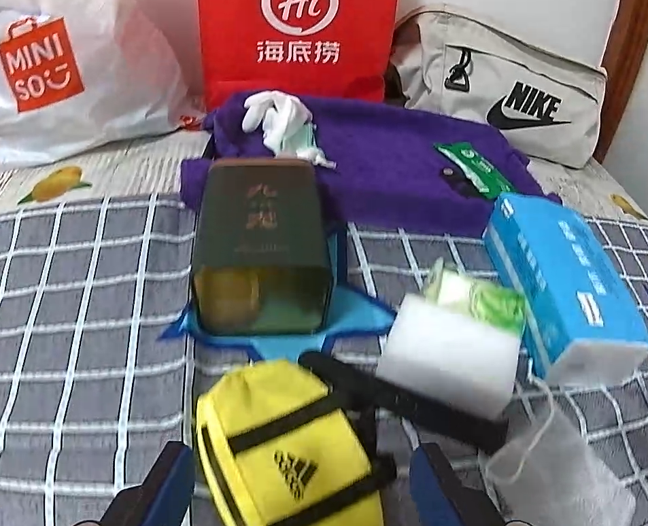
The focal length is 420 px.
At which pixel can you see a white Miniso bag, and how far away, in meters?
[52,34], 0.295 meters

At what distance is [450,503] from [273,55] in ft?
1.621

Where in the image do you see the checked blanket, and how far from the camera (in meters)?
[38,312], 0.253 meters

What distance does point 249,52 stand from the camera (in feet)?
1.481

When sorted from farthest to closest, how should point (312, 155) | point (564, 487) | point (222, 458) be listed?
1. point (312, 155)
2. point (564, 487)
3. point (222, 458)

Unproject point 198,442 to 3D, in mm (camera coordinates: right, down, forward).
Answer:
(-61, 86, 183)

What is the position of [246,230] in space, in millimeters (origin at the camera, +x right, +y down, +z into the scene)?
(-45, -20, 242)

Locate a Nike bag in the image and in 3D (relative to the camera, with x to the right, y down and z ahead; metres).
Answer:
(507, 88), at (0.241, -0.241, 0.485)

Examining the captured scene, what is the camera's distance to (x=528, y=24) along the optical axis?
57.6cm

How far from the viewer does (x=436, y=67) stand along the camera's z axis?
0.501 metres

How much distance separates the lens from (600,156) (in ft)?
2.365

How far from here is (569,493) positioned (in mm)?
198

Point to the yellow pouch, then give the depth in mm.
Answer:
(290, 472), 173 mm

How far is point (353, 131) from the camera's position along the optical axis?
491 millimetres

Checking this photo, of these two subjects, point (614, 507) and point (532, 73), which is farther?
point (532, 73)

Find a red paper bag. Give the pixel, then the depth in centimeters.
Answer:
(300, 0), 41.2 centimeters

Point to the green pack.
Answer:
[480,299]

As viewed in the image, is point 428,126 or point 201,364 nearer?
point 201,364

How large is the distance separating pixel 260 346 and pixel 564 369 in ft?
0.662

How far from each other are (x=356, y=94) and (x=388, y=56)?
0.217 feet

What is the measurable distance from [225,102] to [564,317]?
0.409m

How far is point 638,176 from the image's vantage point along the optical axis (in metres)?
0.640

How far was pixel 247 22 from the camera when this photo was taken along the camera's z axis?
1.389 ft
